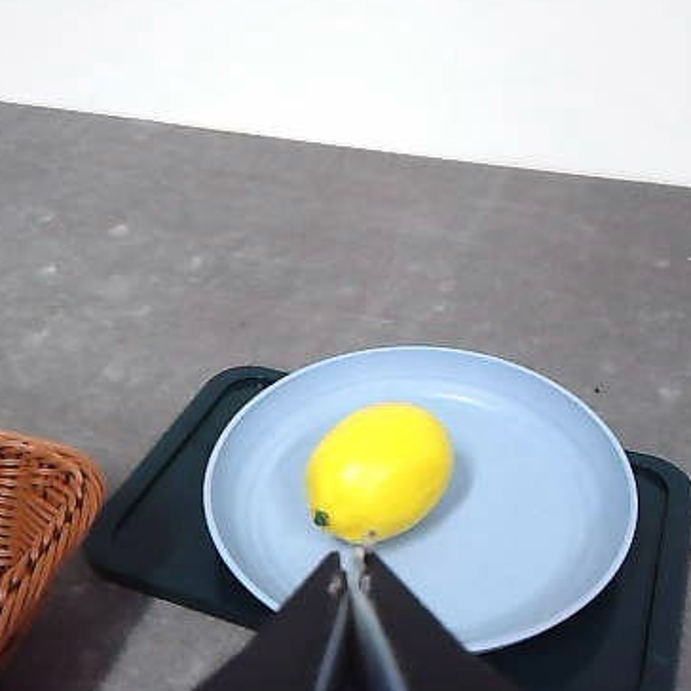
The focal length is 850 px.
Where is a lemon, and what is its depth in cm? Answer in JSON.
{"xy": [380, 471], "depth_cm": 36.3}
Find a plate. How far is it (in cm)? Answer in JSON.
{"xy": [547, 505], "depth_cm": 40.3}
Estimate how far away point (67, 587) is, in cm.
38.5
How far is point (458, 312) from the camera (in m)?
0.556
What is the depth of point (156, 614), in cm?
37.4
